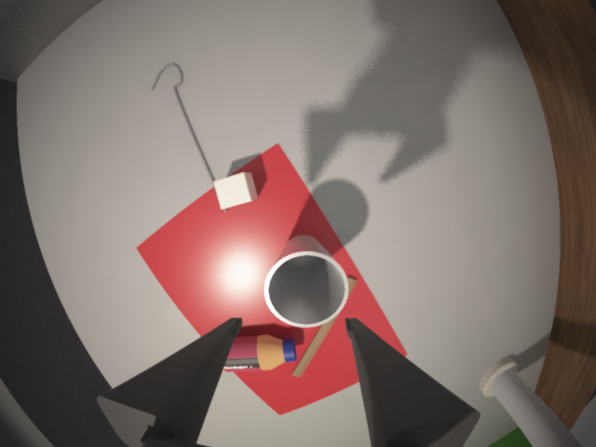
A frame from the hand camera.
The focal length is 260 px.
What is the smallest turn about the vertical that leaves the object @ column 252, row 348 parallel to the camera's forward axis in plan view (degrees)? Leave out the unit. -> 84
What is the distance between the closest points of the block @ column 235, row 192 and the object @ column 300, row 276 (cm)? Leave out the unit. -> 5.6
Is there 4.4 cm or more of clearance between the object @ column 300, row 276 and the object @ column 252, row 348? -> Yes
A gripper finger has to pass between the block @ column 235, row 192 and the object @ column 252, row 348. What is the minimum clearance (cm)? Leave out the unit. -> 16.2
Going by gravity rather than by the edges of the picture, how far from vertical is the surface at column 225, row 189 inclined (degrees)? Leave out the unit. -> 90
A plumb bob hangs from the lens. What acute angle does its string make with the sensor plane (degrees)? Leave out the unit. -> 80
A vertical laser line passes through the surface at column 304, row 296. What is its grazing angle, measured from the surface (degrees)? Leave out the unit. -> 6
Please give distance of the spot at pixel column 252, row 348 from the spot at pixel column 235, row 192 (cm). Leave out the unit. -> 18.3
